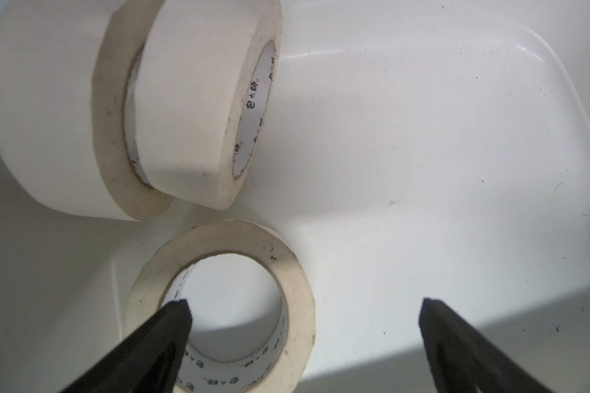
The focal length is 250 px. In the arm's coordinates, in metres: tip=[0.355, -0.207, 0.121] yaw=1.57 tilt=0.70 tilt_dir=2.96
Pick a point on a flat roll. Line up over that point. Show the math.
Flat roll: pixel (293, 281)
Going straight down, the gripper lands at: (286, 278)
Gap right in the picture: about 0.005 m
Gap up in the picture: about -0.002 m
Picture right, in the arm's axes = (cos(yaw), sin(yaw)) = (cos(1.57), sin(1.57)) = (0.001, 1.000)
Picture up, in the arm's axes = (-sin(yaw), cos(yaw)) = (-1.000, 0.001)
Move = gap right * picture right + gap up * picture up = 0.005 * (0.001, 1.000) + (-0.002) * (-1.000, 0.001) = (0.002, 0.005) m
Target = tip + move = (0.355, -0.207) + (0.002, 0.005) = (0.357, -0.202) m
Length of the move = sqrt(0.002^2 + 0.005^2) = 0.005 m
Already lined up (within 0.02 m)? 0.005 < 0.02, so yes
